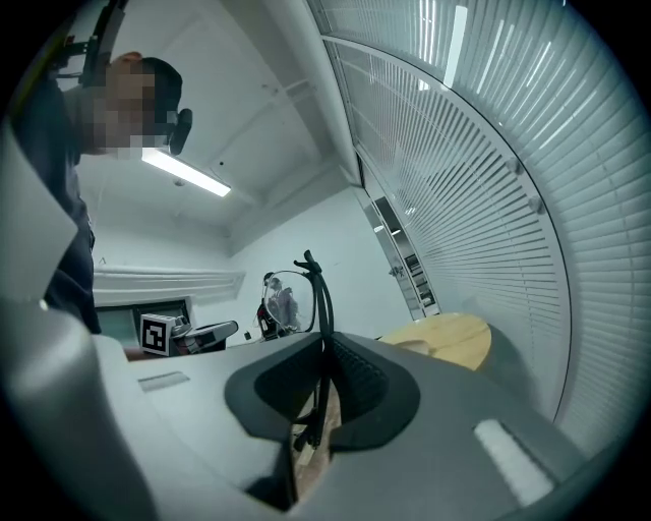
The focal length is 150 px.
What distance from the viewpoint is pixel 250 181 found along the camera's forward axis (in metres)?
2.51

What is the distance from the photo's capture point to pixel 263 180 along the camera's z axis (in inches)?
103.13

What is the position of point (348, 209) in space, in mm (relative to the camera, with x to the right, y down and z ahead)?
(335, -792, 2376)

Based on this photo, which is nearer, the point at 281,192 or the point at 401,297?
the point at 401,297

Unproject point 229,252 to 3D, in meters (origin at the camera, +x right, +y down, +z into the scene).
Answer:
(-2.228, -0.134, 3.158)

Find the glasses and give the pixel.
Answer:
(308, 290)

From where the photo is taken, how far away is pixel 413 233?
114.2 centimetres

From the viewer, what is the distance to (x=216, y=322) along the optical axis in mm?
2366

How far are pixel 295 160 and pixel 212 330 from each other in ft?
9.76

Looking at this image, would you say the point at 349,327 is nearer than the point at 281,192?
Yes

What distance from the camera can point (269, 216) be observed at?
2857 millimetres

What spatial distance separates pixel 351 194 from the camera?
2.38m

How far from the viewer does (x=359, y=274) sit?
89.34 inches

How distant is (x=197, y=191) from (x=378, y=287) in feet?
11.04

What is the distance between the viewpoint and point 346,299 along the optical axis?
2303 millimetres

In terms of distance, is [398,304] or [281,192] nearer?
[398,304]

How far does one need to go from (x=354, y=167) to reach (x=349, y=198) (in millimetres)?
629

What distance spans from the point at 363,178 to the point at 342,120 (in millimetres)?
884

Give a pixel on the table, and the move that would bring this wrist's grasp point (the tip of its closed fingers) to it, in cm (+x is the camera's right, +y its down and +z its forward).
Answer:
[449, 337], offset (53.8, 29.0, 41.8)
